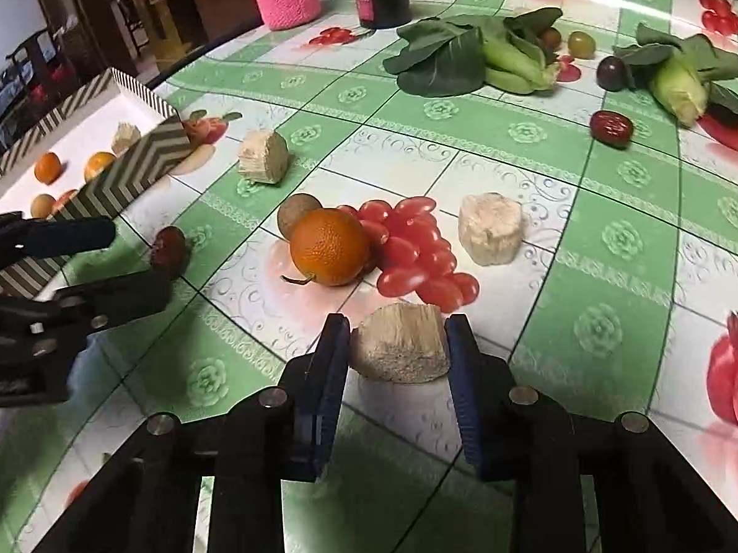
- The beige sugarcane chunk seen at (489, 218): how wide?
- 2.6 cm
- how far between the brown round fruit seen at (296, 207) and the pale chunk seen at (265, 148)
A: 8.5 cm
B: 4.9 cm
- B
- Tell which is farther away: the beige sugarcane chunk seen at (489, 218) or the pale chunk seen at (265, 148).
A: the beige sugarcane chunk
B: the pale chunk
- B
